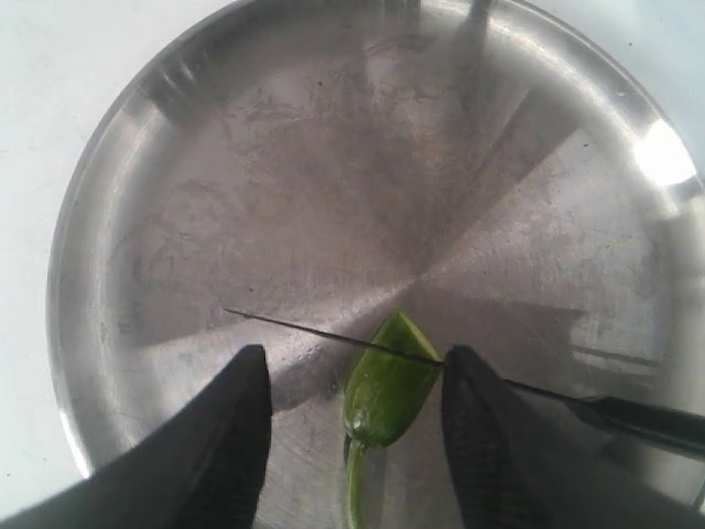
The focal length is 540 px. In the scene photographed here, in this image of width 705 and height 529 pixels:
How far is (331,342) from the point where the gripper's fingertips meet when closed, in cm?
8.6

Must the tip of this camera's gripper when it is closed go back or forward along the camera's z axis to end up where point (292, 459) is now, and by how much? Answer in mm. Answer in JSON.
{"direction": "forward", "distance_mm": 72}

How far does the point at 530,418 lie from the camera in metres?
0.086

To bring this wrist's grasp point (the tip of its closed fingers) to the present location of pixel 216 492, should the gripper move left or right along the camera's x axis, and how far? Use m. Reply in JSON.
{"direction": "left", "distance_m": 0.025}

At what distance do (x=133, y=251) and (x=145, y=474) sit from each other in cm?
14.3

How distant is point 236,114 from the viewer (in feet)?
0.725

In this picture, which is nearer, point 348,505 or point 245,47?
point 348,505

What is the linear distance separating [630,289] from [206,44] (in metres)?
0.201

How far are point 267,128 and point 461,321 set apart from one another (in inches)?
4.35

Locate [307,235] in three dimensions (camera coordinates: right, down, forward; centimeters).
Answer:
(-1.7, -0.2, 21.4)

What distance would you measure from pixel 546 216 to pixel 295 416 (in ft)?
0.435

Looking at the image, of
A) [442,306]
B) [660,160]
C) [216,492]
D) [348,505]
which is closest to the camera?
[216,492]

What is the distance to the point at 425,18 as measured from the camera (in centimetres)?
24.2

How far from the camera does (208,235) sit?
8.18 inches

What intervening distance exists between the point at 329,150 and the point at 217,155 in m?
0.045

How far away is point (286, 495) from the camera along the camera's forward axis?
18.8cm

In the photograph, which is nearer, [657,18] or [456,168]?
[456,168]

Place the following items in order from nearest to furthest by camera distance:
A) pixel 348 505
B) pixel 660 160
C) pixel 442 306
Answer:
pixel 348 505, pixel 442 306, pixel 660 160

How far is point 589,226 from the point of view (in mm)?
235

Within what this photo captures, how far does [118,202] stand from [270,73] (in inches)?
3.16

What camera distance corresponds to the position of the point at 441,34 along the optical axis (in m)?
0.243

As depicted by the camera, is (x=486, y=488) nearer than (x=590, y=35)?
Yes

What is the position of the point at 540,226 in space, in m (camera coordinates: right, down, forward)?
(0.080, -0.006, 0.231)

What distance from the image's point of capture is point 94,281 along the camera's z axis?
0.194m

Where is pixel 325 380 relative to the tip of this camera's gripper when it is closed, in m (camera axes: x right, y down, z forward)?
(-0.011, 0.020, 0.081)

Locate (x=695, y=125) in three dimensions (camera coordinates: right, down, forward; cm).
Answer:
(16.2, -5.4, 25.7)

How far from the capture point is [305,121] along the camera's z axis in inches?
8.92
